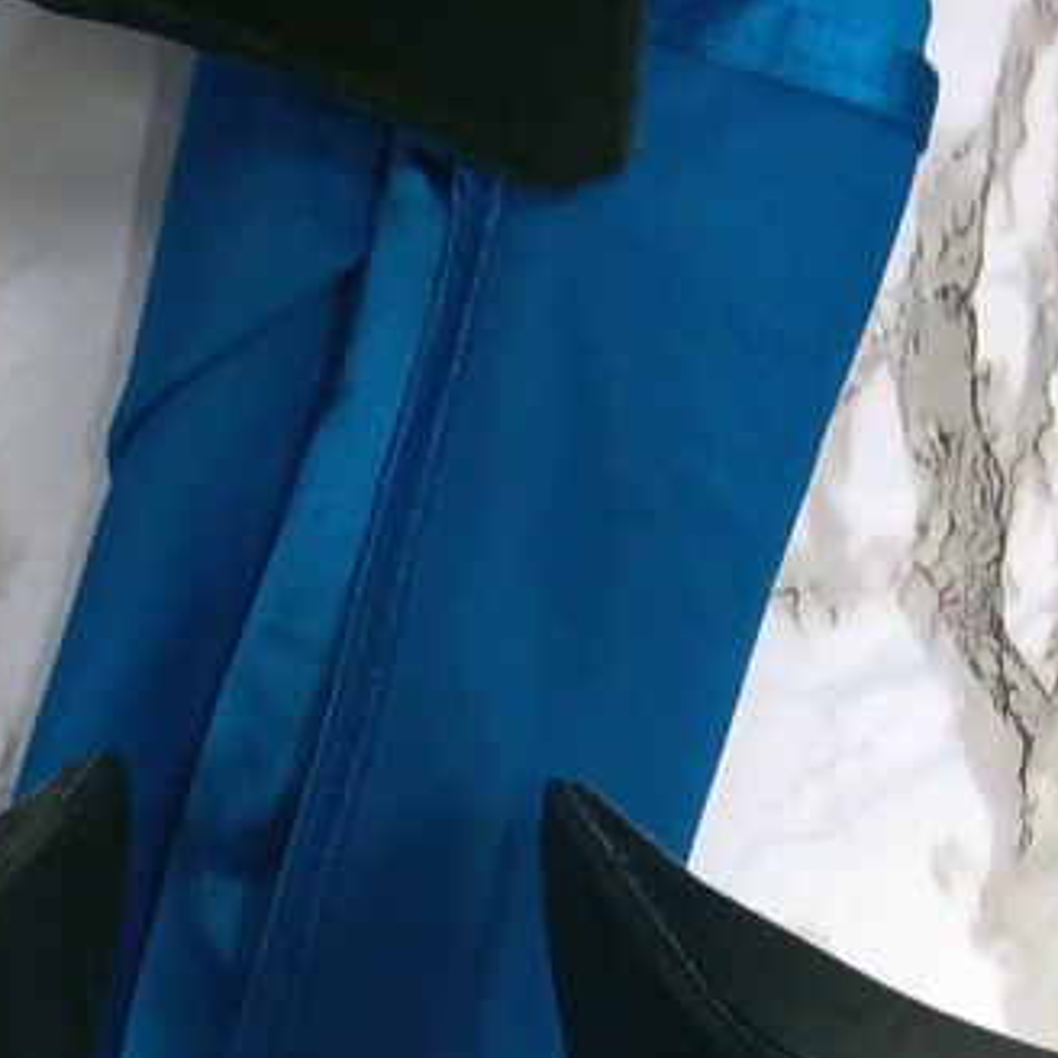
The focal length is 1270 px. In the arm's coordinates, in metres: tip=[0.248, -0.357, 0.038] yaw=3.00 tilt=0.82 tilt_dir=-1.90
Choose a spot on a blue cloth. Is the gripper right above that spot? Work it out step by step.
Blue cloth: at (469, 443)
Where the gripper would land: (310, 793)
Error right in the image ≈ 0.021 m
Error up in the image ≈ 0.044 m
Image right, in the arm's axes = (cos(yaw), sin(yaw)) = (cos(3.00), sin(3.00)) = (-0.990, 0.141)
Image up, in the arm's axes = (-sin(yaw), cos(yaw)) = (-0.141, -0.990)
Move = error right × image right + error up × image up = 0.021 × (-0.990, 0.141) + 0.044 × (-0.141, -0.990) = (-0.027, -0.041) m
Goal = tip + move = (0.248, -0.357) + (-0.027, -0.041) = (0.221, -0.398) m
Length of the move = √((-0.027)² + (-0.041)²) = 0.049 m
Lined up (within 0.02 m)? 0.049 ≥ 0.02, so no
